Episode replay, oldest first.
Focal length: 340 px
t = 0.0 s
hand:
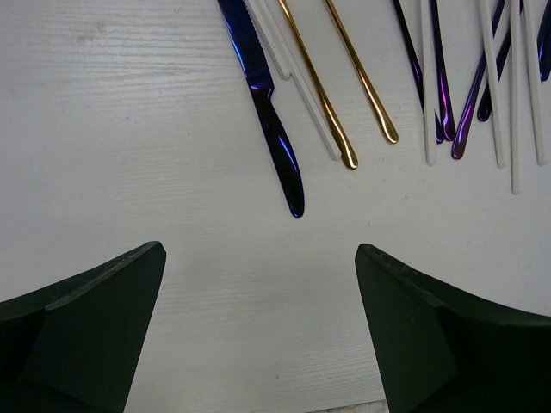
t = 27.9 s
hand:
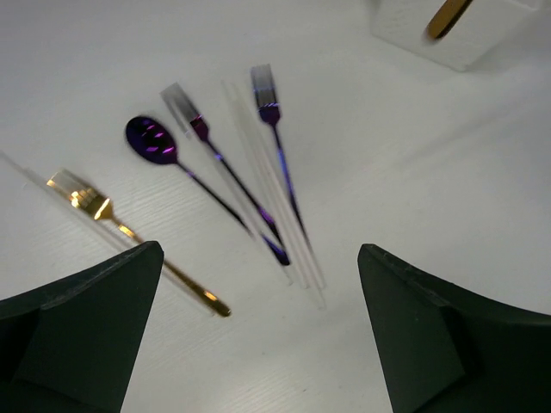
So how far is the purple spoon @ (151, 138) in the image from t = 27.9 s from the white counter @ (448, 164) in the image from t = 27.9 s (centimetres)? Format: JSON {"result_cm": 31.4}
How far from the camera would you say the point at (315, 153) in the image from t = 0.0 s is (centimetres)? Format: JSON {"result_cm": 26.8}
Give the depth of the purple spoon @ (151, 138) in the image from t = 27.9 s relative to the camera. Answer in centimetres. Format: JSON {"result_cm": 32.2}
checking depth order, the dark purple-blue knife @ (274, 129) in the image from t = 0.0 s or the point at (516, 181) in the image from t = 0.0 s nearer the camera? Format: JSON {"result": "dark purple-blue knife @ (274, 129) in the image from t = 0.0 s"}
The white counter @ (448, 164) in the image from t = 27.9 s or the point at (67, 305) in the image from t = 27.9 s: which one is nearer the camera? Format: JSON {"result": "point at (67, 305) in the image from t = 27.9 s"}
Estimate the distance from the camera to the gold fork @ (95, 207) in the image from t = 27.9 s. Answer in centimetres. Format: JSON {"result_cm": 32.9}
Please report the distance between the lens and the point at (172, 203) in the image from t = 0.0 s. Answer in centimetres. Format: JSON {"result_cm": 25.8}
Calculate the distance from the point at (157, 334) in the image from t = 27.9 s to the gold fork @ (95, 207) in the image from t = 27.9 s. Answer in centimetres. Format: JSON {"result_cm": 13.7}
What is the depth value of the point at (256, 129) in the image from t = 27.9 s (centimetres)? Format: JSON {"result_cm": 35.4}
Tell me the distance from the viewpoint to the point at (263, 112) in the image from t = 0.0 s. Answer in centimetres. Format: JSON {"result_cm": 25.5}
